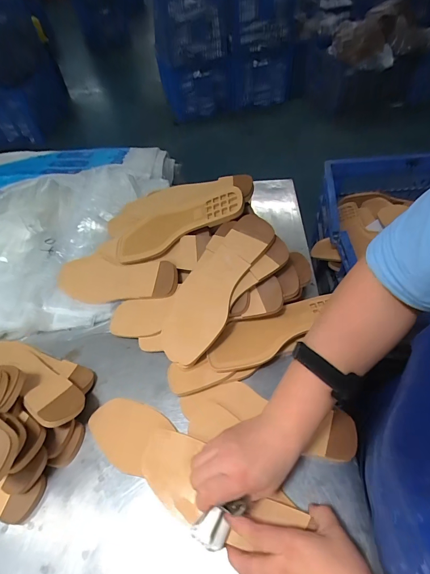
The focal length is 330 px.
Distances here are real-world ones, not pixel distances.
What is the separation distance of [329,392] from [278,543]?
0.523 feet

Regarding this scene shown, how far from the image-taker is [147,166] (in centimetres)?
88.0

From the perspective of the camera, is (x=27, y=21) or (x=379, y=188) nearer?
(x=379, y=188)

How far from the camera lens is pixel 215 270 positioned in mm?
517

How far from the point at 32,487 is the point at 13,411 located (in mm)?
102

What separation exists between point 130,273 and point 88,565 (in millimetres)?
400

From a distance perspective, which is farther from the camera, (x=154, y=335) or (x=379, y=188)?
(x=379, y=188)

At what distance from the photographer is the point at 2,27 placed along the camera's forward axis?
4.589ft

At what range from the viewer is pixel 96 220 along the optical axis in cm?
66.4

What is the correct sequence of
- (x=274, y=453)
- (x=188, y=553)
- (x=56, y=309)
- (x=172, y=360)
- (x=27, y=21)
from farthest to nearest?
(x=27, y=21)
(x=56, y=309)
(x=172, y=360)
(x=188, y=553)
(x=274, y=453)

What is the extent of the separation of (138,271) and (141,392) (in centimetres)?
20.0

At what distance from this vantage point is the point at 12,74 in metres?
1.481

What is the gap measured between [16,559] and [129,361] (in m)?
0.272

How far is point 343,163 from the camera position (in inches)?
26.90

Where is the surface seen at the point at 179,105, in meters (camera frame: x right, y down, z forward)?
(-0.135, -0.686, 1.260)

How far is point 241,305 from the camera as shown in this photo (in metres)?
0.513

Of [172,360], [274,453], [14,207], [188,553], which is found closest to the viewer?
[274,453]

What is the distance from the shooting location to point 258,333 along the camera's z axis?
532 millimetres

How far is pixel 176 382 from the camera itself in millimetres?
500

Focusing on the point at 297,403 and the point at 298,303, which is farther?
the point at 298,303

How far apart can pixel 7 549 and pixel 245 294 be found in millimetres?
447

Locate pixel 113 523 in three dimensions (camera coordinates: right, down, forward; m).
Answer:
(-0.128, 0.299, 0.420)

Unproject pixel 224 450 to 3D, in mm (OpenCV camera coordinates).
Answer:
(10, 178, 362)
